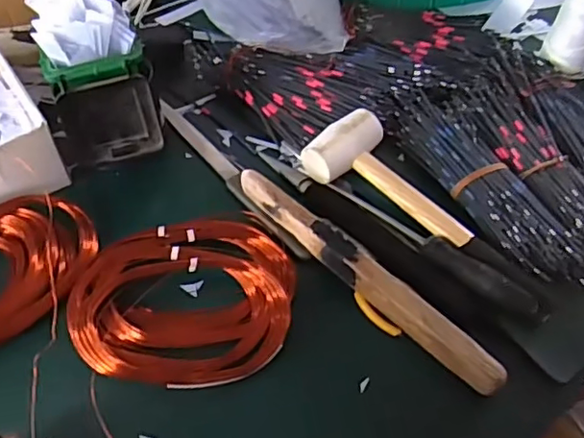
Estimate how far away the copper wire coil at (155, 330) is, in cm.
49.1
